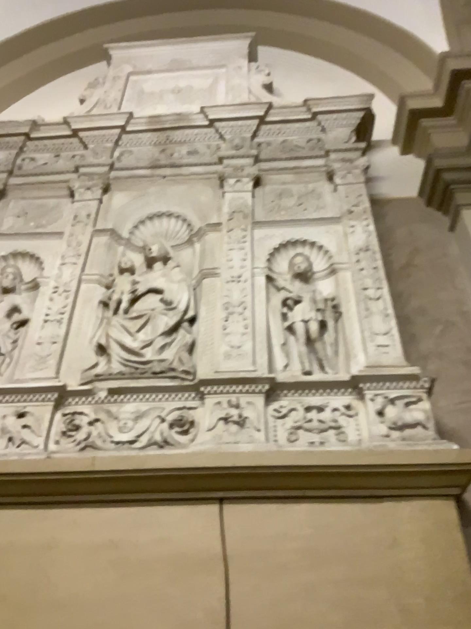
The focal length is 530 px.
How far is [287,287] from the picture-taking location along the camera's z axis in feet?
7.64

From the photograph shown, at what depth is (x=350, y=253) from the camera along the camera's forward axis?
2371 mm

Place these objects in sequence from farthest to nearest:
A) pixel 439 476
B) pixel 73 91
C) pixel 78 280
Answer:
1. pixel 73 91
2. pixel 78 280
3. pixel 439 476

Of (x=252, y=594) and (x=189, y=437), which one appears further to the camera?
(x=189, y=437)

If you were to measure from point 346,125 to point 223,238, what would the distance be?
1.02 meters

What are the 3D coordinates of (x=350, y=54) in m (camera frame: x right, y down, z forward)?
(0.78, -1.77, 3.63)

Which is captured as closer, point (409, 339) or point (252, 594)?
point (252, 594)

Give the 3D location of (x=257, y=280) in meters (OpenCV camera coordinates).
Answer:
(0.09, -0.14, 2.34)

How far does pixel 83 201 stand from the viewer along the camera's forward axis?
2.80 meters

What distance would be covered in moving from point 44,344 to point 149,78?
2.06m

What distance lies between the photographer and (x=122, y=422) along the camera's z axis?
1901 millimetres

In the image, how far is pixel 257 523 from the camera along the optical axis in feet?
5.33

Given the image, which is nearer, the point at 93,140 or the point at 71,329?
the point at 71,329

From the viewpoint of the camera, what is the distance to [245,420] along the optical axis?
6.11 ft

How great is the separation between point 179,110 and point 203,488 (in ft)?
7.26

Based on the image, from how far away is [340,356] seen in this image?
2086mm

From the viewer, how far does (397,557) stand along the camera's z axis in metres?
1.53

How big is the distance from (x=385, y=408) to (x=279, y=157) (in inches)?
63.0

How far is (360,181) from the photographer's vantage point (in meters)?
2.66

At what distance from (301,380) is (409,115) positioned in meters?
1.85

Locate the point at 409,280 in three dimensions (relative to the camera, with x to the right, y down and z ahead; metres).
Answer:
(0.81, -0.15, 2.48)

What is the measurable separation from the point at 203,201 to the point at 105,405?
4.09ft

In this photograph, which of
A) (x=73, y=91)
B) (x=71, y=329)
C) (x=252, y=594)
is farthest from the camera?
(x=73, y=91)
